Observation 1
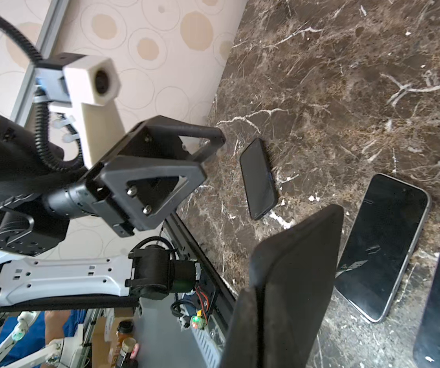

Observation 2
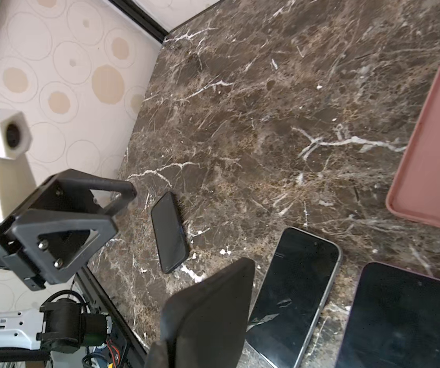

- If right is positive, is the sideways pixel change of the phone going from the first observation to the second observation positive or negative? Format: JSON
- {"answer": "negative"}
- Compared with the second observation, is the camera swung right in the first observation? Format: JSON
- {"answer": "no"}
